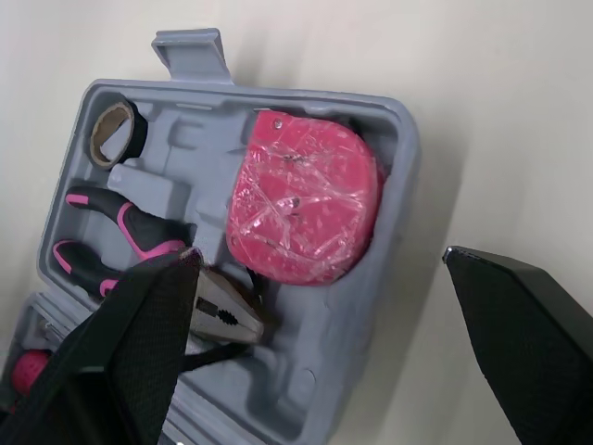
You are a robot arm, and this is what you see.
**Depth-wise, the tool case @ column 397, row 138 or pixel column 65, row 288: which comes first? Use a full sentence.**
The nearer to the camera, of the tool case @ column 397, row 138 and pixel column 65, row 288, is the tool case @ column 397, row 138.

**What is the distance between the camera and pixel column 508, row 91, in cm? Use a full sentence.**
The distance from the camera to pixel column 508, row 91 is 11.3 centimetres.

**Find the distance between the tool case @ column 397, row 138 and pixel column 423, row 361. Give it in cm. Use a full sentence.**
The vector from the tool case @ column 397, row 138 to pixel column 423, row 361 has a length of 7.0 centimetres.

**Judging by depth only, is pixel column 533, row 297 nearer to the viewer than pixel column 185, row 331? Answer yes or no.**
yes

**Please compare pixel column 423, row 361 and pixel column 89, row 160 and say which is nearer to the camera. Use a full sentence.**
Of pixel column 423, row 361 and pixel column 89, row 160, nearest the camera position is pixel column 423, row 361.

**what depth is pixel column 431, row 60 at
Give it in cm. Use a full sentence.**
Judging by eye, pixel column 431, row 60 is 12.6 centimetres from the camera.

